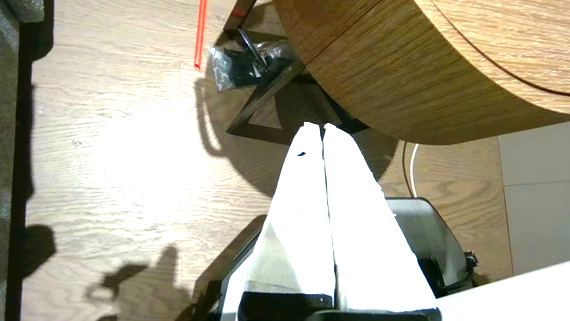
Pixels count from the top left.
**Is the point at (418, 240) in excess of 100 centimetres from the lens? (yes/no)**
no

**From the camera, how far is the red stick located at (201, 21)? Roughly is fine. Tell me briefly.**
81 centimetres, roughly.

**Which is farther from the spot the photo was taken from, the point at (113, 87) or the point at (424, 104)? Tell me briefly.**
I think the point at (113, 87).

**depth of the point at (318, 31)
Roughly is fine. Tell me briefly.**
It's about 33 centimetres away.

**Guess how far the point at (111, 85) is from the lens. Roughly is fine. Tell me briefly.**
I'd estimate 72 centimetres.

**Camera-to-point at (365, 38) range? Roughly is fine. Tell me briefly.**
I'd estimate 29 centimetres.

